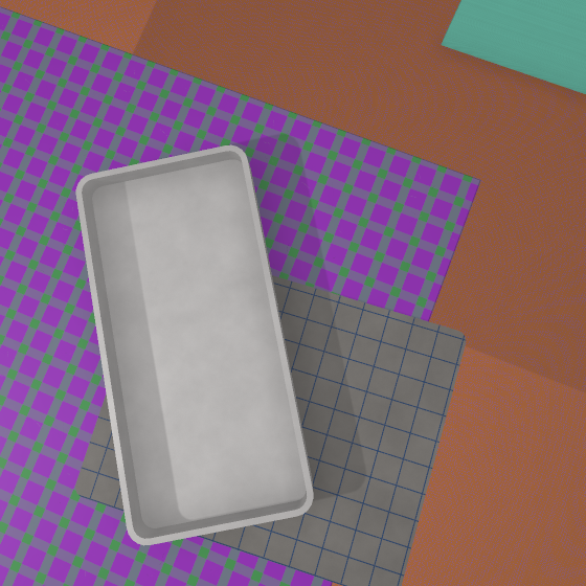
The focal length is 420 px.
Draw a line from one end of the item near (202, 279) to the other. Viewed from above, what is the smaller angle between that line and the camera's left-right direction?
79 degrees

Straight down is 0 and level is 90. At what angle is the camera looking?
6 degrees

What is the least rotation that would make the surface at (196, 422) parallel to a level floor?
0 degrees

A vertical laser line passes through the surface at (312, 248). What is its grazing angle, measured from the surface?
90 degrees

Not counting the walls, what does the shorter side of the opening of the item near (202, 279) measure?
18.6 centimeters

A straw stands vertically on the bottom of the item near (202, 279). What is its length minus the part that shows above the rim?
2.3 centimeters

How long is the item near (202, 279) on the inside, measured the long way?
39.6 centimeters

